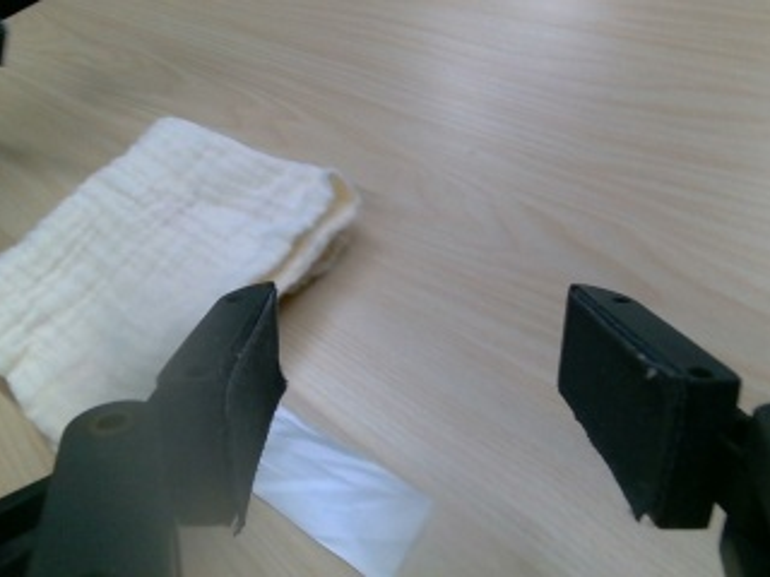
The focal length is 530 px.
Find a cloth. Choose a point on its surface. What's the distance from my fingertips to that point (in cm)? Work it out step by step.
Where the fingertips would meet: pixel (416, 318), depth ≈ 11.2 cm
Cloth: pixel (140, 268), depth ≈ 22.1 cm
Forward = object depth - fingertip depth = 22.1 - 11.2 = 10.9 cm
Right of the fingertips ≈ -10.8 cm
Down from the fingertips ≈ -1.5 cm
Distance = √(forward² + right² + down²) = √(10.9² + (-10.8)² + (-1.5)²) = 15.4 cm
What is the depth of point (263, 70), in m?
0.35
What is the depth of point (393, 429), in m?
0.18
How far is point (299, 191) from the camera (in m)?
0.23
